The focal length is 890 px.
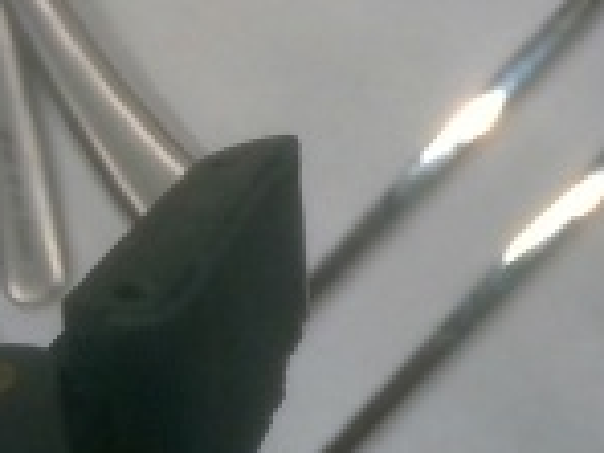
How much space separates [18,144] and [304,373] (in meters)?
0.079

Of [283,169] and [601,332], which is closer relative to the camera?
[283,169]

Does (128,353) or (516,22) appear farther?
(516,22)

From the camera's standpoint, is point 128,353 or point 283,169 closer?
point 128,353

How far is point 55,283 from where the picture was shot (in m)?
0.198

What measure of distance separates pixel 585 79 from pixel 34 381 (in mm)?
156

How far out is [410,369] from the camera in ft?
0.607

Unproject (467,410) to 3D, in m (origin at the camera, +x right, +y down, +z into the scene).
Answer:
(0.034, 0.037, 0.181)

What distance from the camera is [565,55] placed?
0.645 feet

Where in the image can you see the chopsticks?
(487, 120)

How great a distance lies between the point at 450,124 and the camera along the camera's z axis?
0.197 m

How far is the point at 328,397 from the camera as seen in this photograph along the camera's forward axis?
0.610ft

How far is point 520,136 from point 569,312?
4.0cm

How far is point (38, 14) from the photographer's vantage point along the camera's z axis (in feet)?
0.704

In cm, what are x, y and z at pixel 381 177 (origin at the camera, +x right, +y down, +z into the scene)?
(1.8, -1.1, 19.6)

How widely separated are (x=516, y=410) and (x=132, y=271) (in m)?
0.123

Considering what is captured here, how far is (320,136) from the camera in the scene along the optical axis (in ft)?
0.659

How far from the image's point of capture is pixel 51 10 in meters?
0.214
